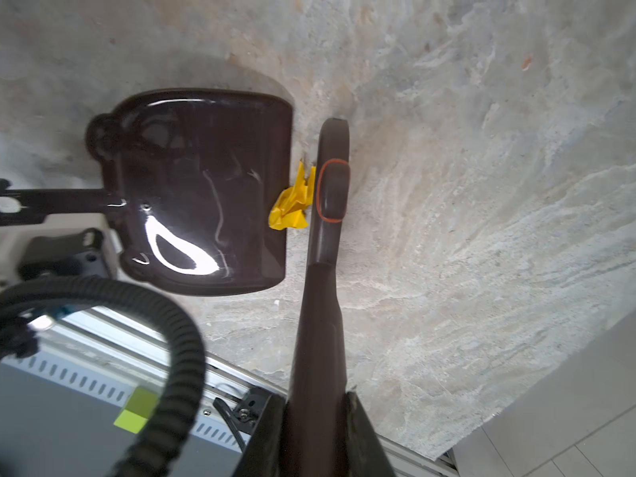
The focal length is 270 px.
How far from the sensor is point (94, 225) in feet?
0.467

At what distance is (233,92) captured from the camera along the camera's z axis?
21.3cm

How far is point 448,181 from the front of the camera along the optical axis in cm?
27.0

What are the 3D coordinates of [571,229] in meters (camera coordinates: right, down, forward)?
(0.272, -0.008, 0.304)

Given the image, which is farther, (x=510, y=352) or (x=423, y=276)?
(x=510, y=352)

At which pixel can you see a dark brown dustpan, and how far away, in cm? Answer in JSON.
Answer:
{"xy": [202, 186], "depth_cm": 22.4}

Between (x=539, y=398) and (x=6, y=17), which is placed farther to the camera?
(x=539, y=398)

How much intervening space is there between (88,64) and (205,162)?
0.349 ft

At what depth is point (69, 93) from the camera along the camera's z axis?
20.8 cm

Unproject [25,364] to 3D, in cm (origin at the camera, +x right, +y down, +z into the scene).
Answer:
(-33.6, 13.4, 28.1)

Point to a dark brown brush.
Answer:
(332, 186)

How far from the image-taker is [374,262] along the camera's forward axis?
0.957 feet

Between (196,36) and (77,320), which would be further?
(77,320)

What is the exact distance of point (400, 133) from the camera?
9.81 inches

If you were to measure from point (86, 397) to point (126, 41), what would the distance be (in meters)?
0.366

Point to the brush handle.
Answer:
(318, 330)

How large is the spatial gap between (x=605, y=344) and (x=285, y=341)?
479 mm

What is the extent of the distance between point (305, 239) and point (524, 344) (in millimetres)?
327

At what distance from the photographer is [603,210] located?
300 millimetres

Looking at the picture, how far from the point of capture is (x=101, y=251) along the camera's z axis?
0.432 ft
